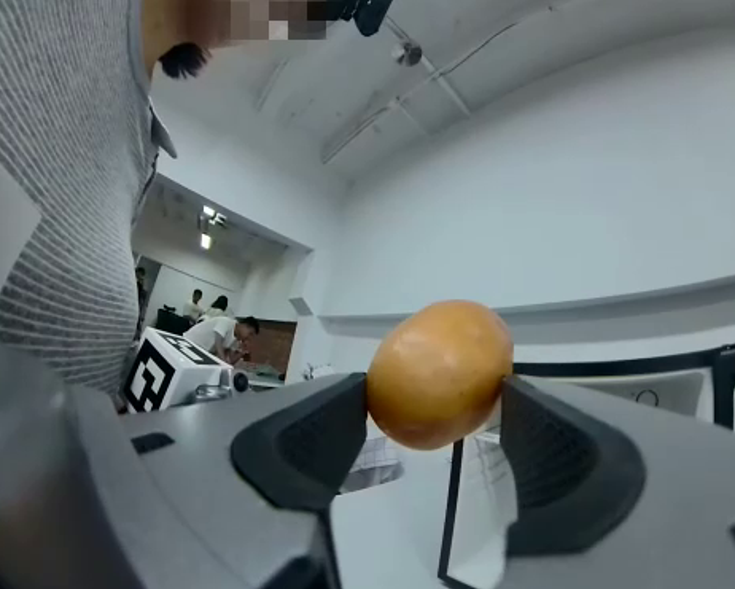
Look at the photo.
Of the spot at (x=457, y=118) and the spot at (x=511, y=284), which is a longer way from the camera?
The spot at (x=457, y=118).

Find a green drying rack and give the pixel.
No green drying rack visible.

